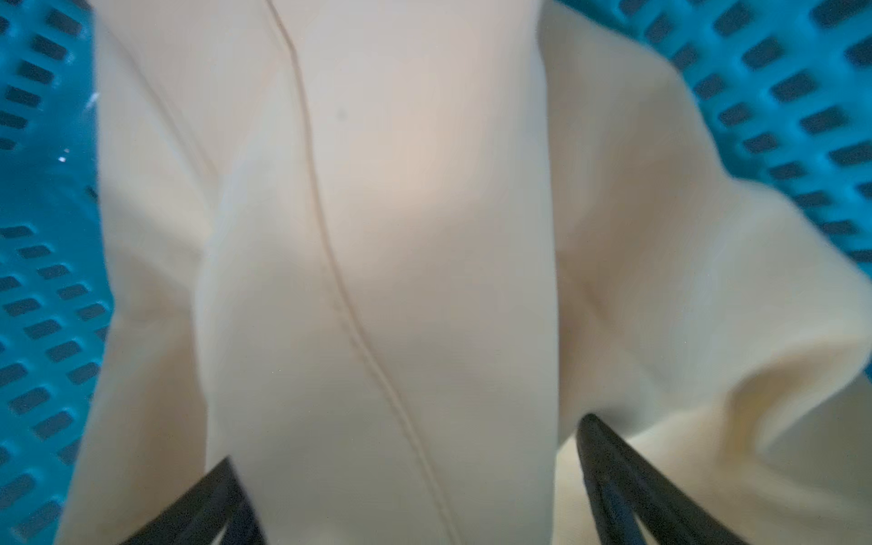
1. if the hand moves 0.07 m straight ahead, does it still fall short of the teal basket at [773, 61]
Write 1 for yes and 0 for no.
0
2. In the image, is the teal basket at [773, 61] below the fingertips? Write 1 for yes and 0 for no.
0.
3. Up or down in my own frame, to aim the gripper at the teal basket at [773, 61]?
It's up.
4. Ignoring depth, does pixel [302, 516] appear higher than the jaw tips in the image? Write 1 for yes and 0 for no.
0.
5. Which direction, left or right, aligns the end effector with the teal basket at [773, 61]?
Confirmed: right.
